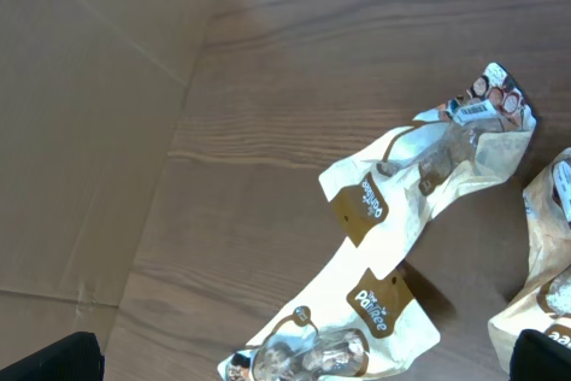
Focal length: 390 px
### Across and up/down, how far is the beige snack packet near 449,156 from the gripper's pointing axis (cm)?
16.2 right, then 4.3 down

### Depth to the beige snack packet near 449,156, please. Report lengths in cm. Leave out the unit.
38.6

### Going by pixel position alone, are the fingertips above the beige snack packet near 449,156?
no

